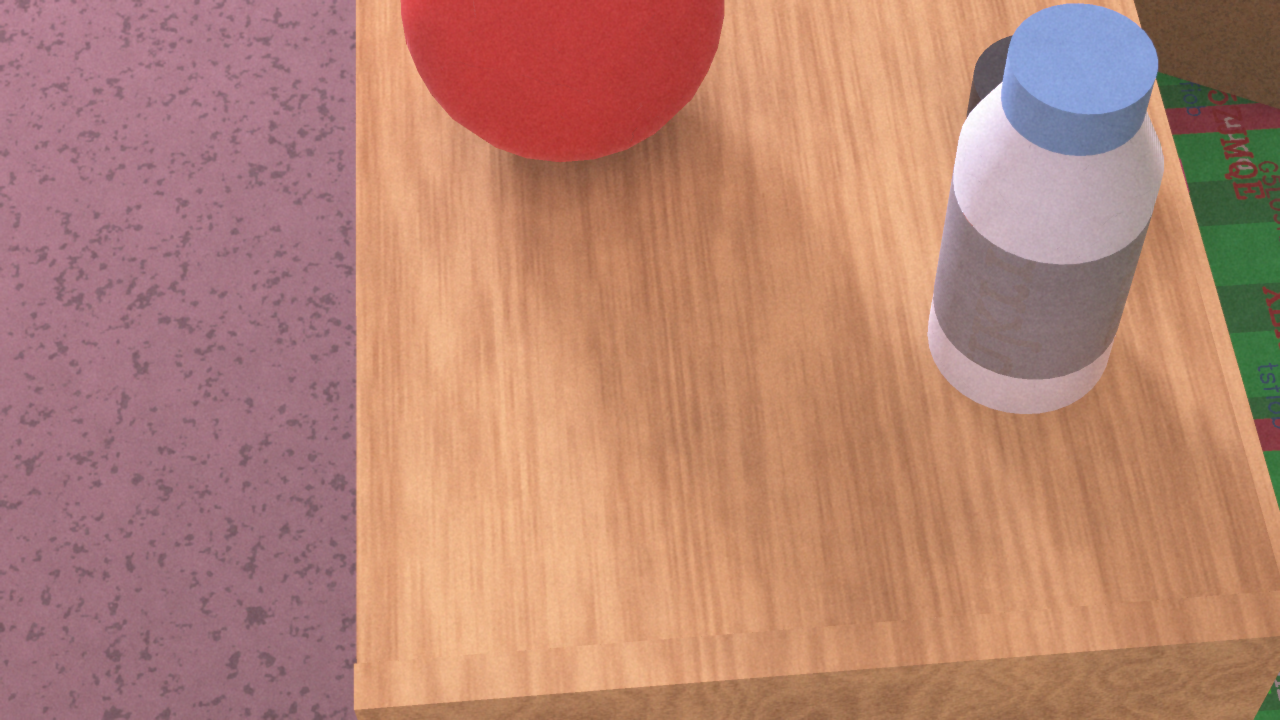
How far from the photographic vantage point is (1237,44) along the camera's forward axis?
0.875 m

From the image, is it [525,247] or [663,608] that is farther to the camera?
[525,247]

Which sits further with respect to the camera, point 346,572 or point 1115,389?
point 346,572

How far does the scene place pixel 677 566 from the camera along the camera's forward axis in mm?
472

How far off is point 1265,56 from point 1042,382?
1.470 feet

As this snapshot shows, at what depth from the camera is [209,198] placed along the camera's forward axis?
1754 millimetres

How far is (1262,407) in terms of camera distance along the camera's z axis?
2.666ft

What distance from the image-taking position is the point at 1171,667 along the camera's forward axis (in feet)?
1.534

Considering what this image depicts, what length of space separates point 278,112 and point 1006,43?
134.0cm

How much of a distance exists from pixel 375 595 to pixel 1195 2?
1.749 feet

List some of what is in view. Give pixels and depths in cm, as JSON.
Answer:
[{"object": "bottle", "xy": [1048, 213], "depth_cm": 43.2}]

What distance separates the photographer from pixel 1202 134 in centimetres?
89.0

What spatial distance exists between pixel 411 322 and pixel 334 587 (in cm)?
106.4

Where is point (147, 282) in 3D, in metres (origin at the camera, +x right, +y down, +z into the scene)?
(-0.404, -0.064, 1.706)

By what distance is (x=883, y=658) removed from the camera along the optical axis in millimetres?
457

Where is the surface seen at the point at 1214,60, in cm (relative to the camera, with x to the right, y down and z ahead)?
(24.5, -12.8, 88.8)

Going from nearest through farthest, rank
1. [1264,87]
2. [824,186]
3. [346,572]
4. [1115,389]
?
[1115,389] → [824,186] → [1264,87] → [346,572]

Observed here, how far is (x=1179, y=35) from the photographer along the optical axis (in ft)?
2.904
